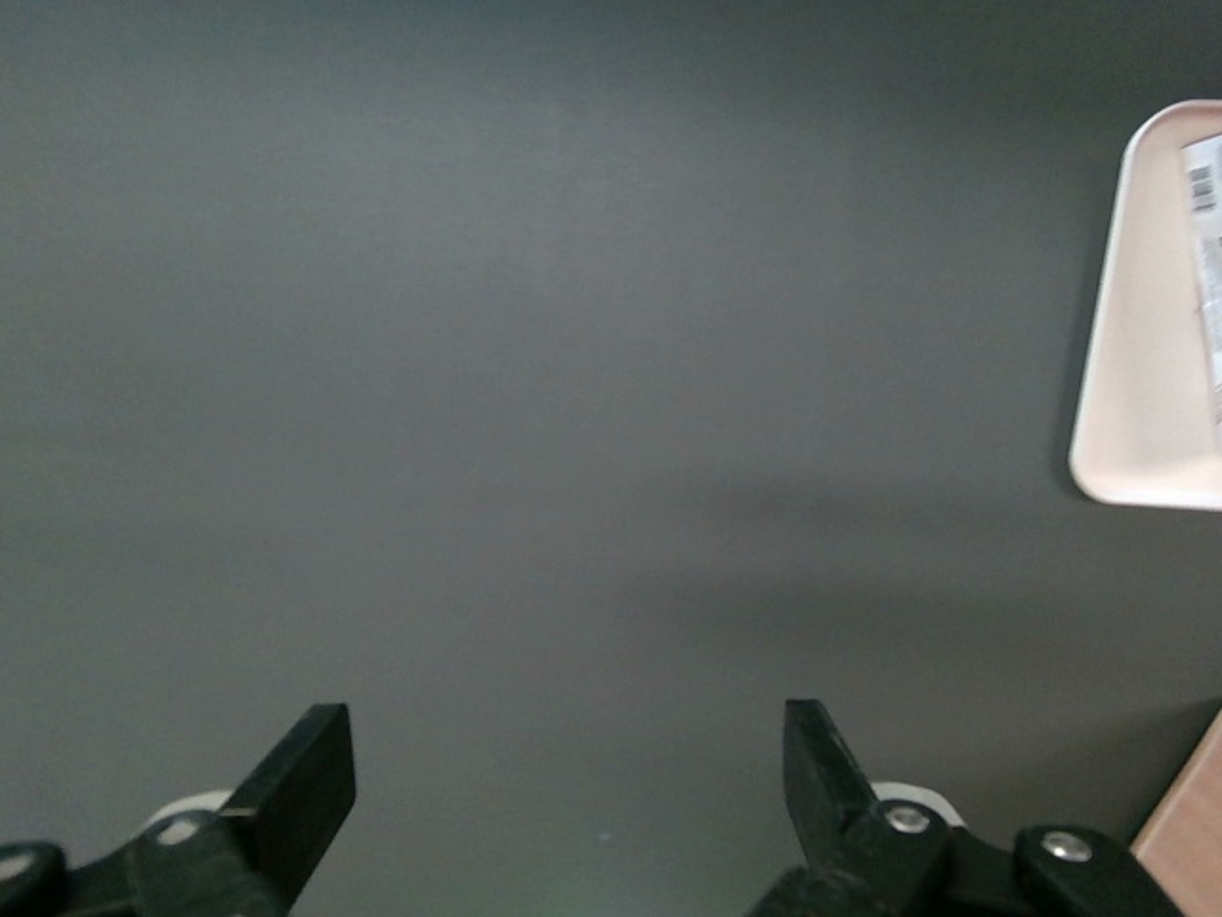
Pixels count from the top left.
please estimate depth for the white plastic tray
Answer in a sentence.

It's roughly 522 millimeters from the lens.

